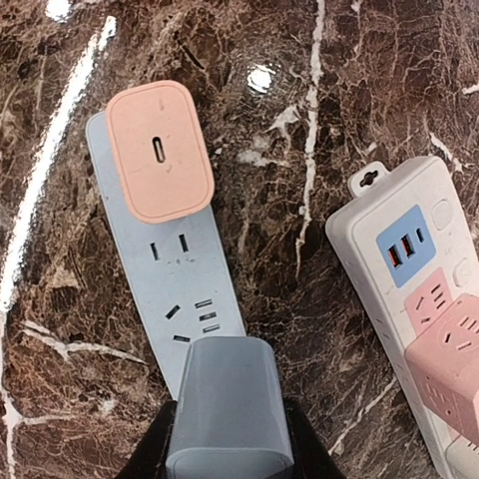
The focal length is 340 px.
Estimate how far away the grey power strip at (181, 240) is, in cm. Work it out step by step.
True size: about 4.3 cm
Endpoints: (122, 260), (217, 229)
Size in pixels = sqrt((217 - 122)^2 + (260 - 229)^2) = 100 px
Distance from the camera = focal length * true size / size in pixels = 340 * 4.3 / 100 = 14.6 cm
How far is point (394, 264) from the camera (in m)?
0.167
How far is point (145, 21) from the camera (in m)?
0.152
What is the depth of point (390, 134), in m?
0.187
